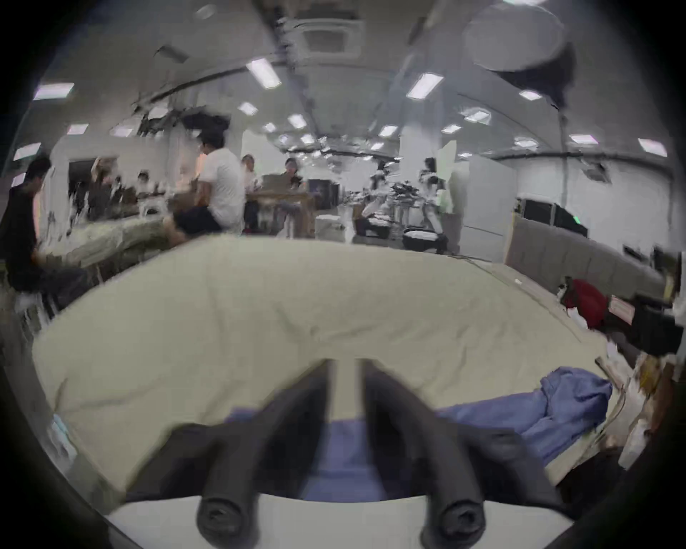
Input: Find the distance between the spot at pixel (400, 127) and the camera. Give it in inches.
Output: 226.1
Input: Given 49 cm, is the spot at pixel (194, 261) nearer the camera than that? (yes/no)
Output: No.
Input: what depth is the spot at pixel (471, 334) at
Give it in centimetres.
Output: 40.7
